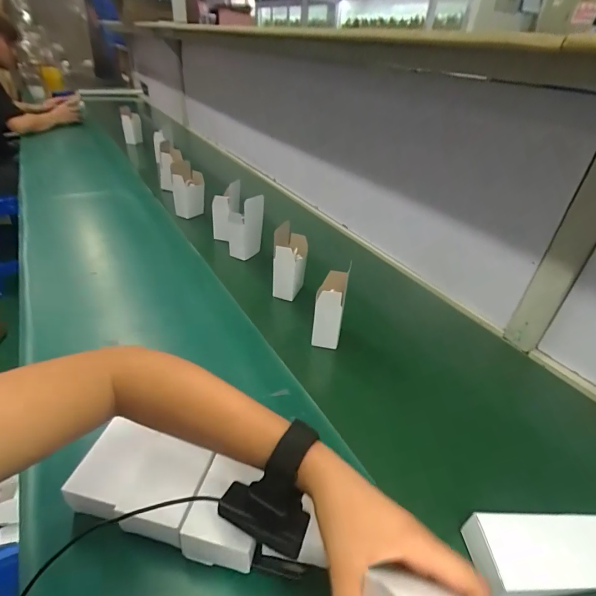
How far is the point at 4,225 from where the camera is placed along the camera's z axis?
198.6 centimetres

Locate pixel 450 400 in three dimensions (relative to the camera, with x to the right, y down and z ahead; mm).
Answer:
(212, 142, 510)

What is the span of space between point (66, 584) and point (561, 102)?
1037 mm

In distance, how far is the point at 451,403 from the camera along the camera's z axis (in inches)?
20.05

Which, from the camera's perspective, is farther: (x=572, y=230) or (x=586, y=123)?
(x=586, y=123)

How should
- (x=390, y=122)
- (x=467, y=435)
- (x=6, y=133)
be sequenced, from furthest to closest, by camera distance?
(x=6, y=133)
(x=390, y=122)
(x=467, y=435)

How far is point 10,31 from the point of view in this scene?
1667mm

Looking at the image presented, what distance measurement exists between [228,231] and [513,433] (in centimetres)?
67.6

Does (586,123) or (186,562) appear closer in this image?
(186,562)

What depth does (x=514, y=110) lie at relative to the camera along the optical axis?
728mm

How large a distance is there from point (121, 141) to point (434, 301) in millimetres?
1808

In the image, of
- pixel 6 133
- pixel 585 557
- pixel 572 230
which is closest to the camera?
pixel 585 557

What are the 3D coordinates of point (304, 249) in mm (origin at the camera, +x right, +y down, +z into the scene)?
(14, -95, 722)

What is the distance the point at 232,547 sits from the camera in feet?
1.041

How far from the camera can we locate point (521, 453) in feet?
1.620

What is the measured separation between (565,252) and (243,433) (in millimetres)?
583

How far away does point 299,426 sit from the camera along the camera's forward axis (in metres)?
0.287

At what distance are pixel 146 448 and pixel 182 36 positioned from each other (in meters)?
1.543

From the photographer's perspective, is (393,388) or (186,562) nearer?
(186,562)

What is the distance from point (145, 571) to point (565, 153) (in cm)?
100.8

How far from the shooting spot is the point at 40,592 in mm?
343

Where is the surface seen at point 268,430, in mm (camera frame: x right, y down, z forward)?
(-23, 101, 281)

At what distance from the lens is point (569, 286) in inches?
22.98
